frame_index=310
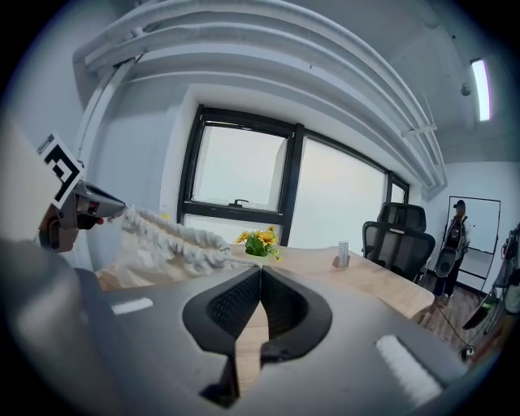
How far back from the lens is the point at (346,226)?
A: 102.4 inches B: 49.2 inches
B
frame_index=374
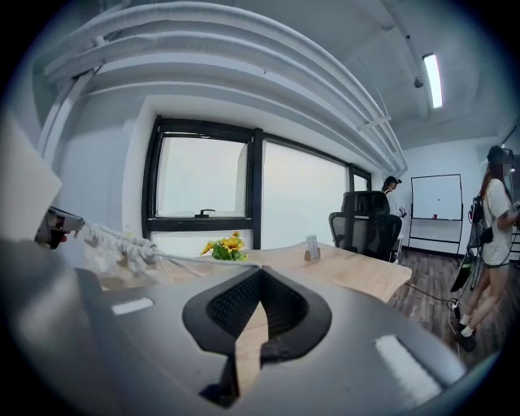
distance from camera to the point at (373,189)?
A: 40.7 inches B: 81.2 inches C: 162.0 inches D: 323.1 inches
B
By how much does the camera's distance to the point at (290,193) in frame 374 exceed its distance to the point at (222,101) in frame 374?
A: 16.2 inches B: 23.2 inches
B
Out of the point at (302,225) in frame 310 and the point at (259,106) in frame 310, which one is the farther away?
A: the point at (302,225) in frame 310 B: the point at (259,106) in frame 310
A
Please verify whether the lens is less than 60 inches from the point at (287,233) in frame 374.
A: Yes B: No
A
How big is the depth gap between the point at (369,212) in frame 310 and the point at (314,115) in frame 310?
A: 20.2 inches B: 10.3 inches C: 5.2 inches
A
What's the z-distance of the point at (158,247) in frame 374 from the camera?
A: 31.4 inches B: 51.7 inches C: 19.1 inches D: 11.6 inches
A
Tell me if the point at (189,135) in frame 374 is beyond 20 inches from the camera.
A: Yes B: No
A
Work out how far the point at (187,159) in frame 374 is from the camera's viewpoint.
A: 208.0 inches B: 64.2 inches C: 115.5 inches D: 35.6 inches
D
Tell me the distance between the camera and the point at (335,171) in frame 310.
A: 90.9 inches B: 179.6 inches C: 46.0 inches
C
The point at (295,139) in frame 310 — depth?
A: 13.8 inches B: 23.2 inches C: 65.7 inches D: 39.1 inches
D
